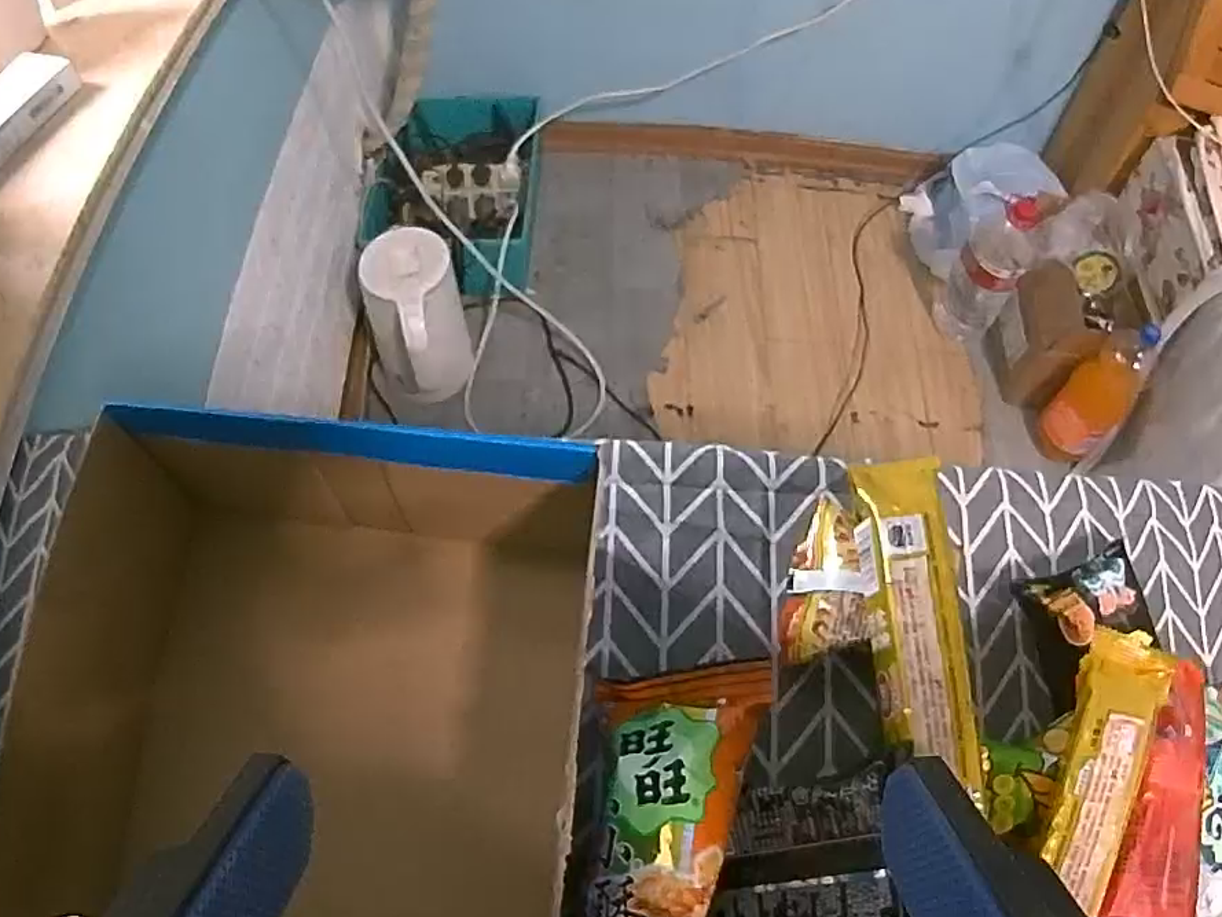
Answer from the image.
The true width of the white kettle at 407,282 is 12.4 cm.
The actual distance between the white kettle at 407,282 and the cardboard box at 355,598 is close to 71.6 cm.
